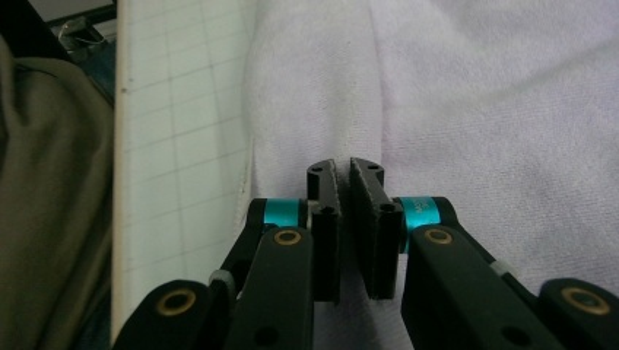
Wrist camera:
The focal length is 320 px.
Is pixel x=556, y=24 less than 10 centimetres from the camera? Nope
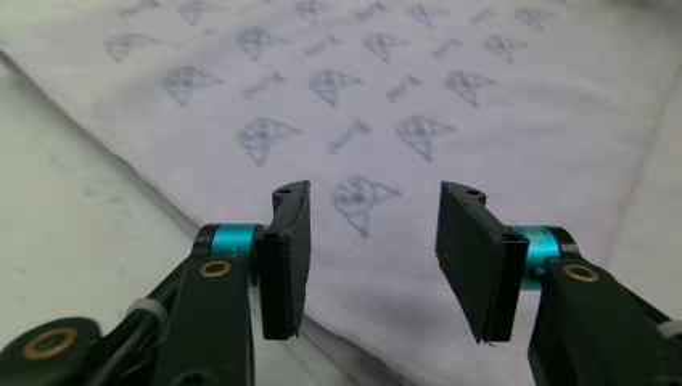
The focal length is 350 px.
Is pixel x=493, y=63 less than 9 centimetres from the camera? Nope
